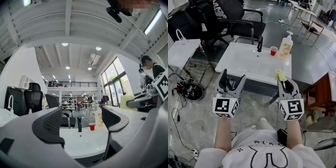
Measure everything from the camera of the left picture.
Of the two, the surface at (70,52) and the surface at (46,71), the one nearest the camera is the surface at (70,52).
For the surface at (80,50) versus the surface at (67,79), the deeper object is the surface at (67,79).
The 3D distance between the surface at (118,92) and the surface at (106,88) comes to 1.74 m.
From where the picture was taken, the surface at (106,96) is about 4.91 m away.
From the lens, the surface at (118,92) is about 3.82 m away.
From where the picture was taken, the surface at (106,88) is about 5.49 m away.
